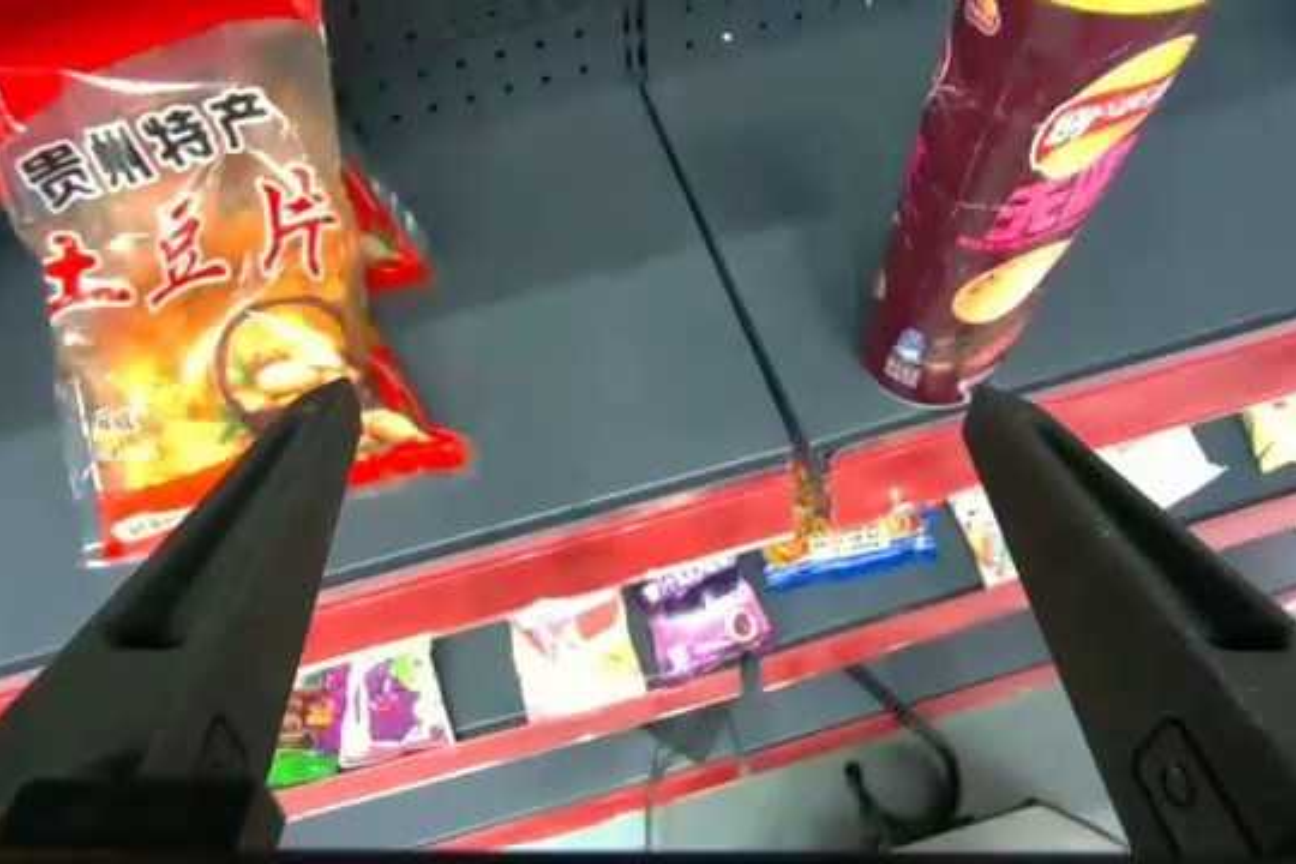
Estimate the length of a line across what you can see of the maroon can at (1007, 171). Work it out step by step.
Actual size: about 6.9 cm
Edges: (921, 119), (1086, 218)
Size in pixels = sqrt((1086 - 921)^2 + (218 - 119)^2) = 192 px
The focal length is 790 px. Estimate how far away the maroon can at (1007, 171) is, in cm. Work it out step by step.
Distance = focal length * actual size / size in pixels = 790 * 6.9 / 192 = 28.4 cm
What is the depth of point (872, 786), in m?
1.107
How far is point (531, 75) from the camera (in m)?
0.492
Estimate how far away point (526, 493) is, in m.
0.375
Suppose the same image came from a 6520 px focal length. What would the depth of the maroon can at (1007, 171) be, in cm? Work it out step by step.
Distance = focal length * actual size / size in pixels = 6520 * 6.9 / 192 = 234.3 cm
